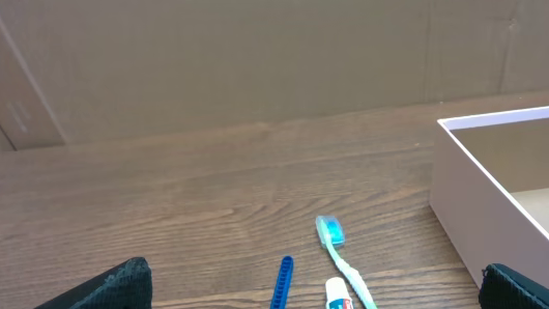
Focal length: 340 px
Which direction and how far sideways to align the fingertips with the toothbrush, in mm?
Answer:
Right 12 mm
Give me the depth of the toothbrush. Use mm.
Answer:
330 mm
